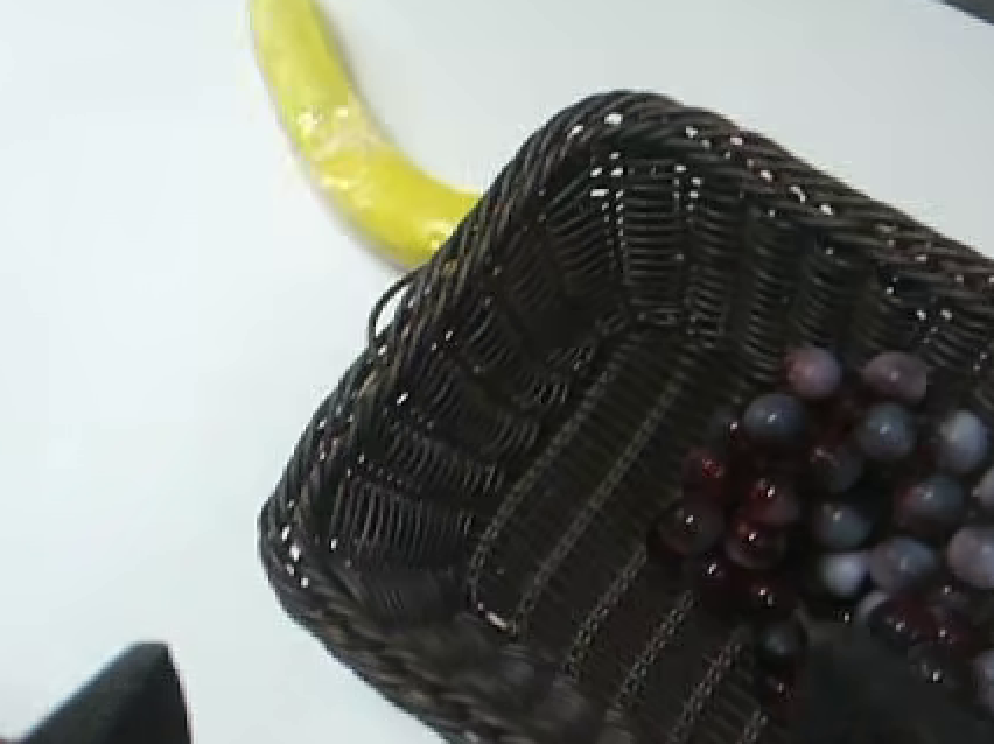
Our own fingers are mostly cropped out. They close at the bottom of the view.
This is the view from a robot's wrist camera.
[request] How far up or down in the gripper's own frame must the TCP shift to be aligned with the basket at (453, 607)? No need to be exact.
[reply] Move 0.13 m down.
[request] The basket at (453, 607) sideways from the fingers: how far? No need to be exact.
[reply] 0.01 m to the left or so.
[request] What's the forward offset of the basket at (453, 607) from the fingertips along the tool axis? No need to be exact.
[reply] 0.25 m.
